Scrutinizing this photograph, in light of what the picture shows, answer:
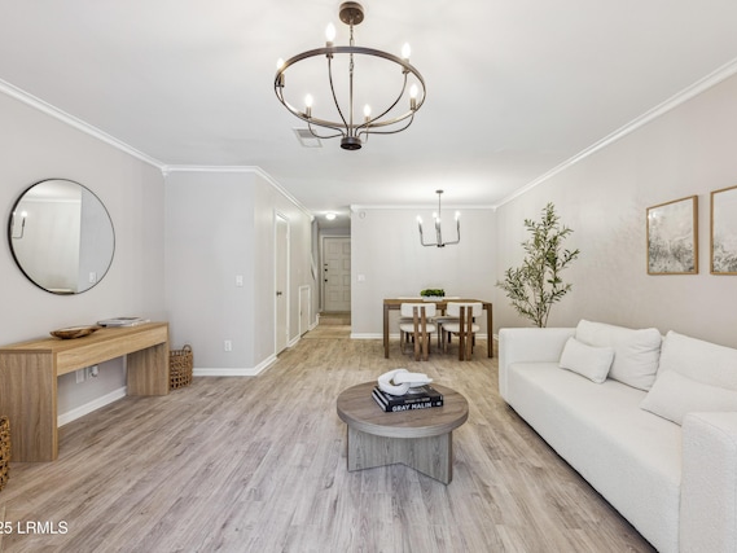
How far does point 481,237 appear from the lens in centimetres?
671

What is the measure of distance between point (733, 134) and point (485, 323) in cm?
488

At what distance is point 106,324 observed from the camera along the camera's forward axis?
11.0 ft

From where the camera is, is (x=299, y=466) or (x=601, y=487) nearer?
(x=601, y=487)

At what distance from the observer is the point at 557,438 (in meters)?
2.30

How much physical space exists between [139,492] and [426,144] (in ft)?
10.9

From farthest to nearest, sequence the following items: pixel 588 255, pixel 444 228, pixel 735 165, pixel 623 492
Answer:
pixel 444 228, pixel 588 255, pixel 735 165, pixel 623 492

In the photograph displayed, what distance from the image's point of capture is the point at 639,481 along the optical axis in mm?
1571

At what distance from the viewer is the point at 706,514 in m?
1.26

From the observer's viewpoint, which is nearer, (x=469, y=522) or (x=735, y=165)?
(x=469, y=522)

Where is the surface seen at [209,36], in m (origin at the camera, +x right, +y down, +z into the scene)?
(-0.83, -1.25, 2.00)

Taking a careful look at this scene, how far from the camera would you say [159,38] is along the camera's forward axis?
2.02m

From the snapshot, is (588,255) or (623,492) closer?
(623,492)

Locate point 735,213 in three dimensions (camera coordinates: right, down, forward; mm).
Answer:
(2164, -375, 2176)

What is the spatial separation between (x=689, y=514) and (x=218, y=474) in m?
2.27

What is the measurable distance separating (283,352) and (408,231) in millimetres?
2982

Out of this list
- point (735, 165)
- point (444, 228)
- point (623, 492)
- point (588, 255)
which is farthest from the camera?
point (444, 228)

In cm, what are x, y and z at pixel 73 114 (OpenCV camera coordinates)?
(-228, -125, 301)

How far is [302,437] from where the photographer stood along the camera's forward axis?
2758mm

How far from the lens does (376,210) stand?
676 centimetres

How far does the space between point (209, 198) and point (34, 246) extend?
1.80 metres

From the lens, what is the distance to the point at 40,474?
90.0 inches

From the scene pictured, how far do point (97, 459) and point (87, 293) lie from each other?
1484 millimetres
